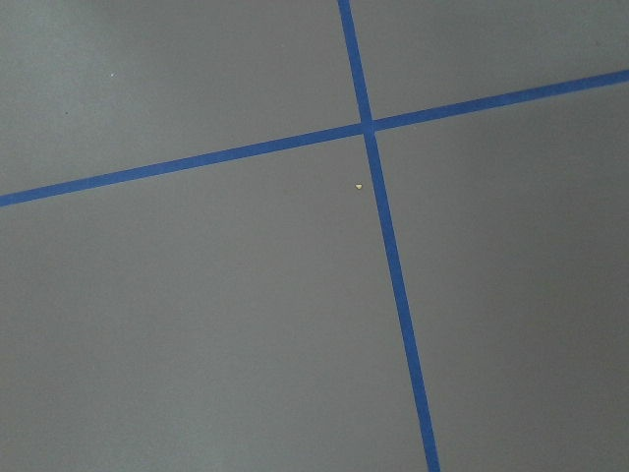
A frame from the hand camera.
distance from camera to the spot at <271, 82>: 40.6 centimeters.
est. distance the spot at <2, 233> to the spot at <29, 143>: 8.7 centimeters.
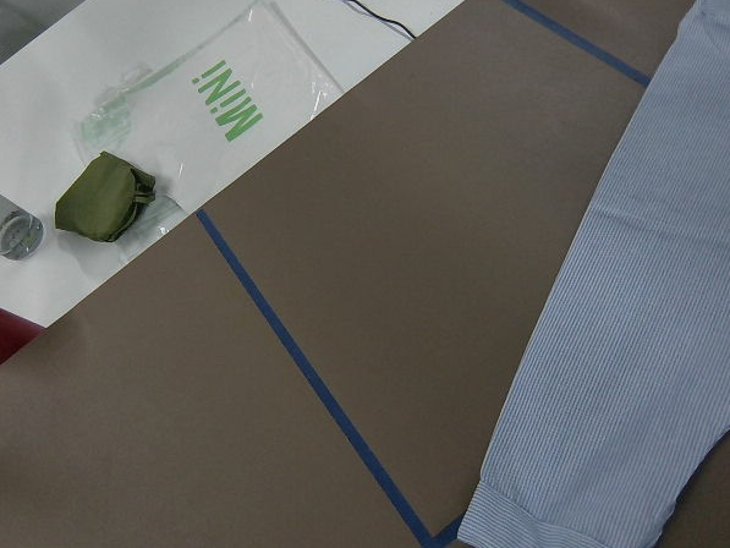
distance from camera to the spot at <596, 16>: 56.5 centimeters.
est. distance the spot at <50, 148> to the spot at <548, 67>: 74.2 centimeters.
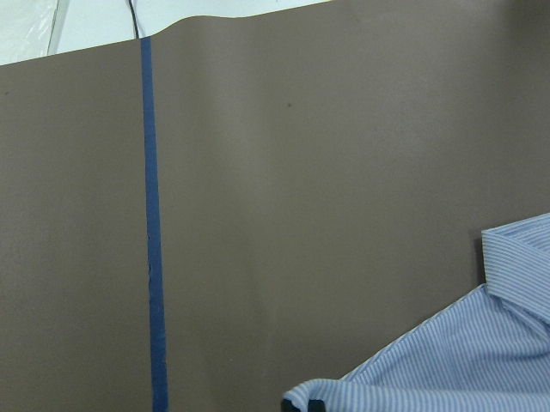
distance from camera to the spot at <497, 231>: 27.7 centimeters.
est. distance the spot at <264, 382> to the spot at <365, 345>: 6.7 centimeters.
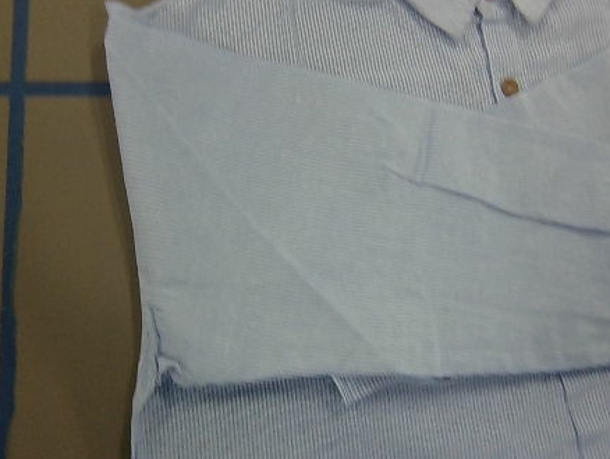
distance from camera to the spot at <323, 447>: 38.1 centimeters.
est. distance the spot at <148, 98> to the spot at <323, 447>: 24.3 centimeters.
